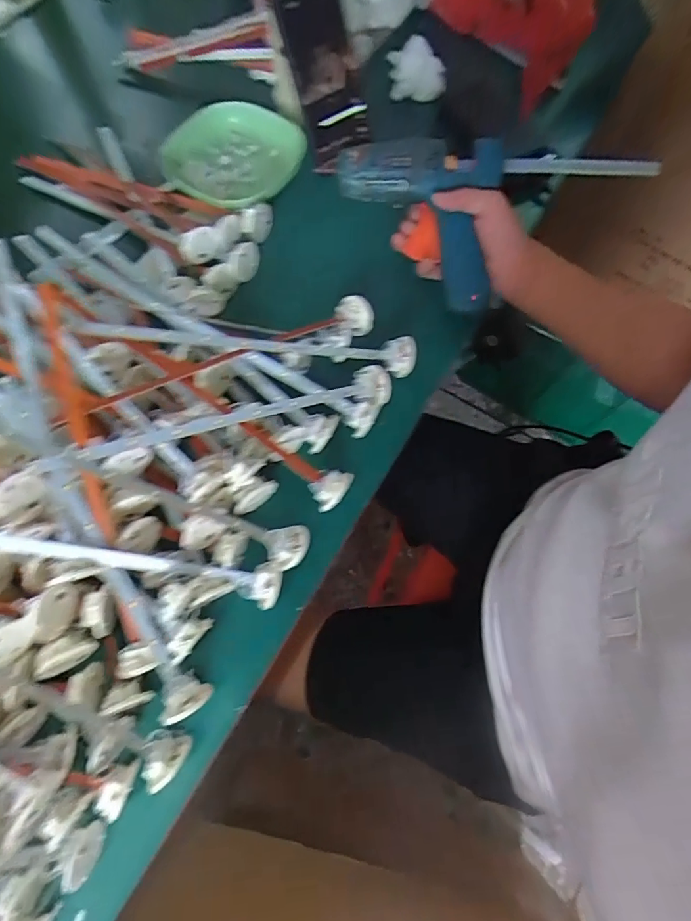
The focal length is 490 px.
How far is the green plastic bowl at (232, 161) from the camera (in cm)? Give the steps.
Edges: (159, 154), (305, 154)
Physical size: about 16.4 cm
Size in pixels = 305 - 159 = 146 px
Depth = focal length * physical size / size in pixels = 490 * 16.4 / 146 = 55.0 cm
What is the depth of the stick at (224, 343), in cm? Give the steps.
Edges: (78, 332), (416, 350)
Physical size: about 29.5 cm
Size in pixels = sqrt((416 - 78)^2 + (350 - 332)^2) = 338 px
Depth = focal length * physical size / size in pixels = 490 * 29.5 / 338 = 42.8 cm
